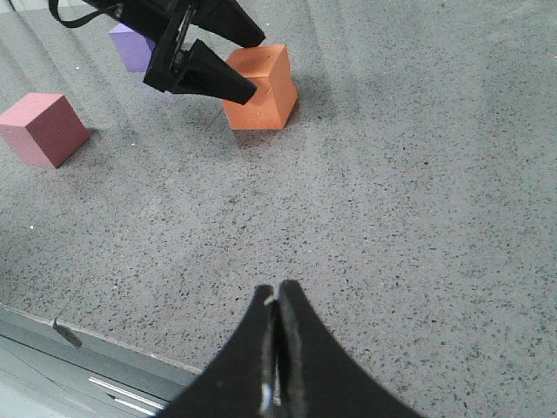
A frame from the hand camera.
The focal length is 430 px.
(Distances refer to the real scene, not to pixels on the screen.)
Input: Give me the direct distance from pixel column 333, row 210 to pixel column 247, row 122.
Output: 6.2 inches.
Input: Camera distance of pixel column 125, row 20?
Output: 14.9 inches.
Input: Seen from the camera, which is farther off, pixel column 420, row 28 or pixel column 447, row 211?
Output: Pixel column 420, row 28.
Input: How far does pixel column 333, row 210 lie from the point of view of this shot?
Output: 13.6 inches.
